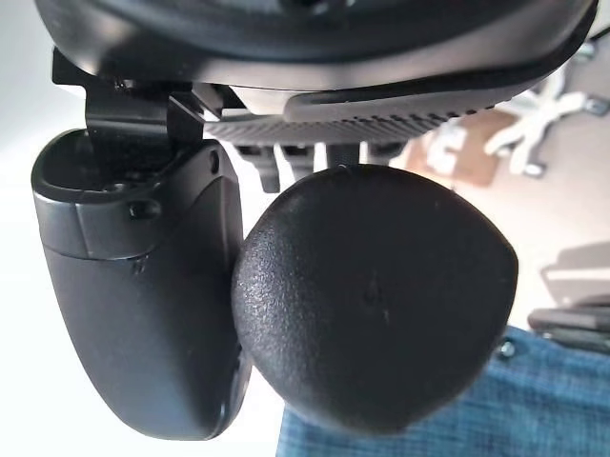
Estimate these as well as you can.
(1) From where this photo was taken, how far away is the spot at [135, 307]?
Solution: The spot at [135, 307] sits about 6.1 centimeters away.
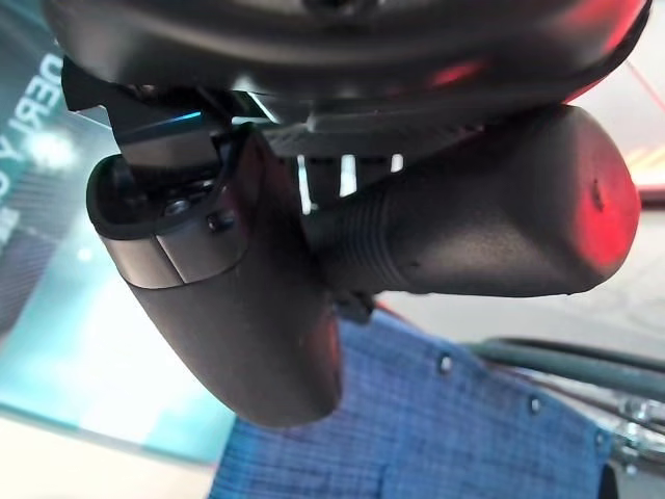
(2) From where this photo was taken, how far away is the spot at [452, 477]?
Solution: The spot at [452, 477] sits about 27.4 centimeters away.
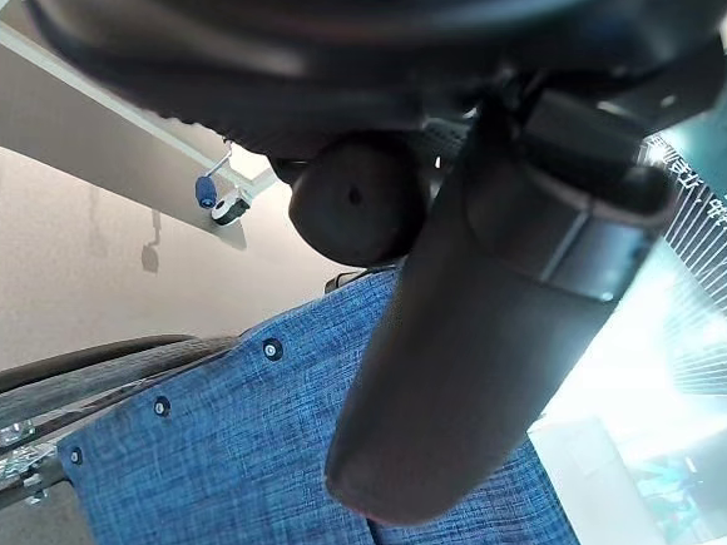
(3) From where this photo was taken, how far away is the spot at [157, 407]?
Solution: The spot at [157, 407] sits about 23.1 centimeters away.
